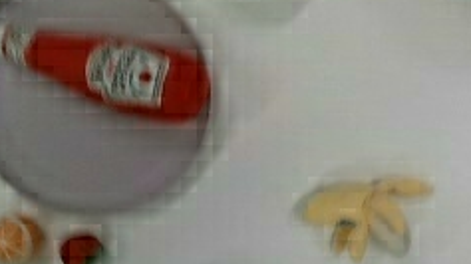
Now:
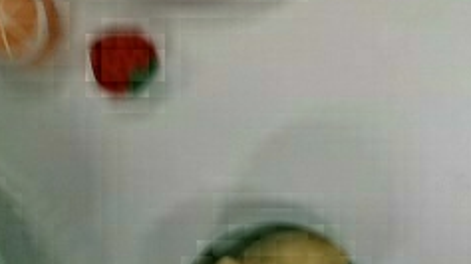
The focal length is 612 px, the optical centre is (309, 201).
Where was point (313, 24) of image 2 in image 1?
out of view
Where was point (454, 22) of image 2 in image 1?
out of view
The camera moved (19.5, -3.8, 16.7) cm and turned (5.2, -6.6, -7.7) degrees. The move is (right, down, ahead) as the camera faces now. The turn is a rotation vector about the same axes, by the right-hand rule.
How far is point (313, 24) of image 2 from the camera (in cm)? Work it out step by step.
Same point in image 1: out of view, so can't triangulate
Depth: about 44.3 cm
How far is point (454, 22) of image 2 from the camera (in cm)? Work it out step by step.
Same point in image 1: out of view, so can't triangulate
Depth: about 44.4 cm
